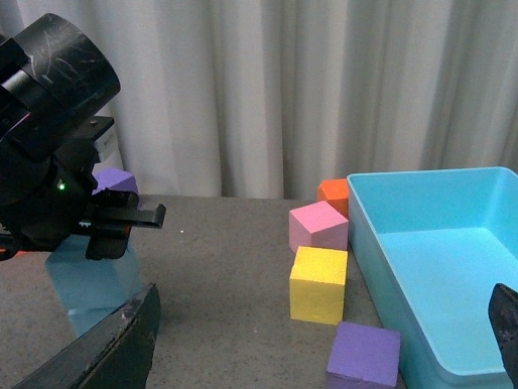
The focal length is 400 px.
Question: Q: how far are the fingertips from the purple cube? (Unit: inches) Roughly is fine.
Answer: Estimated at 10 inches.

